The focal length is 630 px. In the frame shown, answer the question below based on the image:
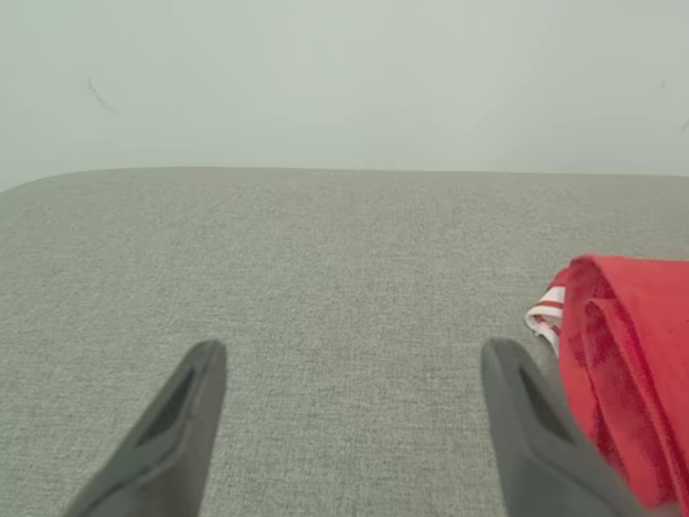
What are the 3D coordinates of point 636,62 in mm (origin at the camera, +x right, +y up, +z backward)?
(279, 185, -614)

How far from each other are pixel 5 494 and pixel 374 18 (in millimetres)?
532

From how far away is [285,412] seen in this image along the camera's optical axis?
243mm

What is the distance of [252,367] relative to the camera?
0.27m

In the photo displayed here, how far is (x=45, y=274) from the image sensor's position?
13.95 inches

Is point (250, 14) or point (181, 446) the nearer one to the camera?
point (181, 446)

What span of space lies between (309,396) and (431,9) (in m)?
0.47

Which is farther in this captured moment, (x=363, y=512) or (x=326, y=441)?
(x=326, y=441)

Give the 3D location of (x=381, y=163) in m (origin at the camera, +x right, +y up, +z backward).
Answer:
(0.041, 0.099, -0.677)

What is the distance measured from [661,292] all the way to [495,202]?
192 millimetres

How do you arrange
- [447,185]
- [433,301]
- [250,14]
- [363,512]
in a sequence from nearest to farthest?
[363,512] < [433,301] < [447,185] < [250,14]

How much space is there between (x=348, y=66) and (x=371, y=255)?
0.35 metres

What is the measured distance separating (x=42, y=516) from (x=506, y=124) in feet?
1.85

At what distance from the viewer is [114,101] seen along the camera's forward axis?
2.220 feet

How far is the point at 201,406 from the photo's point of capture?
8.9cm

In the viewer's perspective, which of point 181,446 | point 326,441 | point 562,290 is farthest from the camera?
point 562,290

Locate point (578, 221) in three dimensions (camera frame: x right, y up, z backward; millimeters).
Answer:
(143, 22, -383)

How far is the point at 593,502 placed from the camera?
0.235 ft

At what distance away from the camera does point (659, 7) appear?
59.3 centimetres

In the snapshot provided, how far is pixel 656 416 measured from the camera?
0.612ft

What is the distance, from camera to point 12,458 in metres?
0.23

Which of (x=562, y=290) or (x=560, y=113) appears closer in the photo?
(x=562, y=290)

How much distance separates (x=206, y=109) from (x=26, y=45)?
0.19 meters
